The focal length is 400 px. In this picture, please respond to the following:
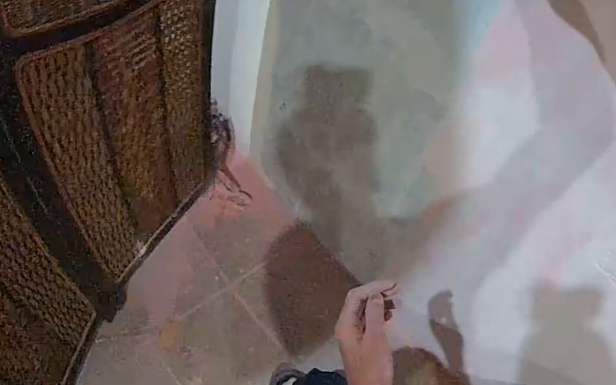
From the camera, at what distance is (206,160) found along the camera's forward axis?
1.18 meters

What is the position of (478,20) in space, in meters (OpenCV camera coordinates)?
(0.250, -0.267, 0.540)

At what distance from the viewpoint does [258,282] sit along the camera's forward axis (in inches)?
47.59

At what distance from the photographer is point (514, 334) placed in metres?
0.78

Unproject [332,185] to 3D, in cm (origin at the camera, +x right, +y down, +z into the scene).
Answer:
(6.4, -1.8, 107.3)

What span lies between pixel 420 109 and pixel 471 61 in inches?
6.00

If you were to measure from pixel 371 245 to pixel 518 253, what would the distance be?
1.409ft

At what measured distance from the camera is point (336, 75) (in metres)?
0.86

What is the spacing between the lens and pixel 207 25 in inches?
32.04

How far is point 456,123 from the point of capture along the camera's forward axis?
66.6 centimetres

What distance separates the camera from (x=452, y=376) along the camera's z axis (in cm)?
104.3

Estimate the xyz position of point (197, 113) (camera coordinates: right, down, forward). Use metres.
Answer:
(-0.287, -0.189, 0.984)

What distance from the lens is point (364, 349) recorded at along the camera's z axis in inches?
16.90

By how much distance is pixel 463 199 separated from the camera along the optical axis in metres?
0.74
